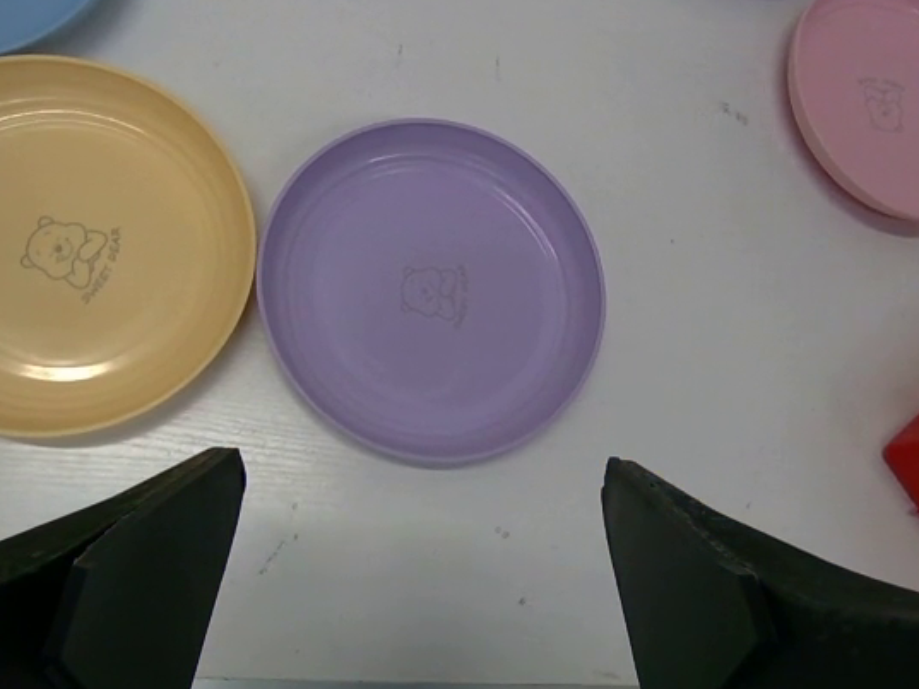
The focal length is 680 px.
Seen from the camera, the purple plate lies at a depth of 39.9 centimetres.
The estimated width of the purple plate is 20.2 centimetres.
